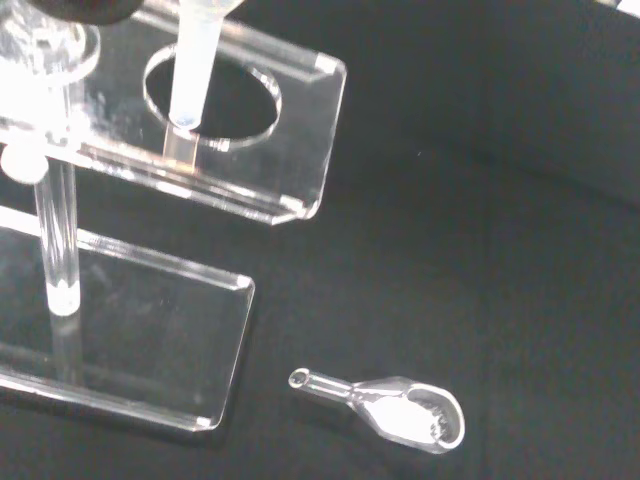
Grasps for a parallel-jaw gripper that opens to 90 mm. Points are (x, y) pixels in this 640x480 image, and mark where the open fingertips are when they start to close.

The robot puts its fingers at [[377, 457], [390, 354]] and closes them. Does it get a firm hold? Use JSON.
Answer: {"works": true}

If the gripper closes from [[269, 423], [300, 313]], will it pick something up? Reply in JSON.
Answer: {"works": false, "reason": "slips"}

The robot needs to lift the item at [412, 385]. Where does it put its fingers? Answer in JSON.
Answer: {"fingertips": [[368, 436], [381, 365]]}

